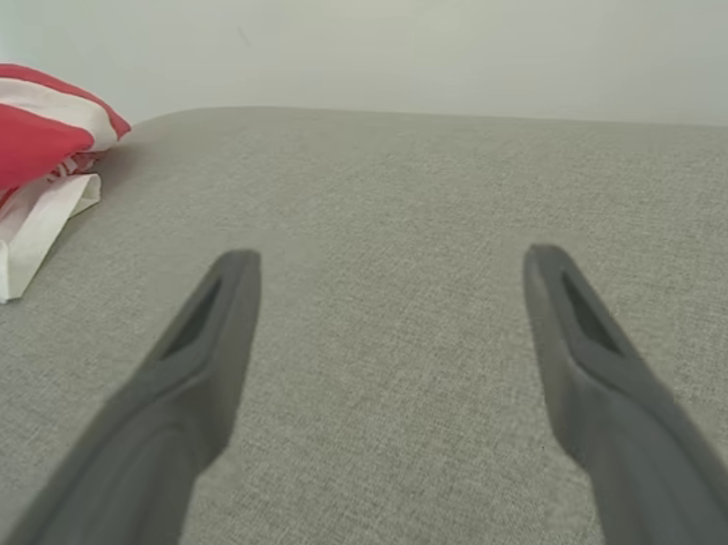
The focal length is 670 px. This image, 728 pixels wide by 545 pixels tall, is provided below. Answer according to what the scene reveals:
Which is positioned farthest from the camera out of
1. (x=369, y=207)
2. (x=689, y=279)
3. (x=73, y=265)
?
(x=73, y=265)

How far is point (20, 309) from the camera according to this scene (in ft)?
1.153

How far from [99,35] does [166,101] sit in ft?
0.427

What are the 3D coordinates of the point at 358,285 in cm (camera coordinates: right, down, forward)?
(-0.2, 0.5, 28.2)

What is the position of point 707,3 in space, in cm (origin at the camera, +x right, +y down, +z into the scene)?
(25.0, -19.7, 45.5)

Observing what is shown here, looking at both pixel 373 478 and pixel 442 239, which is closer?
pixel 373 478

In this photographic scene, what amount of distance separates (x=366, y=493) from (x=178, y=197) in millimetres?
269

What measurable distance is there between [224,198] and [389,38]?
319 millimetres

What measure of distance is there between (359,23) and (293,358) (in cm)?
47.4

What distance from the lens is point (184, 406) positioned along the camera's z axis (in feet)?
0.277

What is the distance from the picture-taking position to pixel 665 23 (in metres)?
0.478

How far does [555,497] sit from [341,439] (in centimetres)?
7.1

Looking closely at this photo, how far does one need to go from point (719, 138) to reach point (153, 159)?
1.227 feet

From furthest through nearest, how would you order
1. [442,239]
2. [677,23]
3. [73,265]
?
[677,23] > [73,265] > [442,239]

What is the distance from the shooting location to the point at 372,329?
0.255 metres

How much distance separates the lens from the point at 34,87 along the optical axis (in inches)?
17.69

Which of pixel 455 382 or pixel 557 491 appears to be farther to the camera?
pixel 455 382

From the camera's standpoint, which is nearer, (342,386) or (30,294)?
(342,386)

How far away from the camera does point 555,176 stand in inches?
12.64

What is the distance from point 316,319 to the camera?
270 mm

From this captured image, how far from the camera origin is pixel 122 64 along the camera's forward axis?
89.9cm

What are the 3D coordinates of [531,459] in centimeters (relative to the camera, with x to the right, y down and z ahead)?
(4.9, 5.4, 19.0)

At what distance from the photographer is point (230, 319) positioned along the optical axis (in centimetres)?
9.7
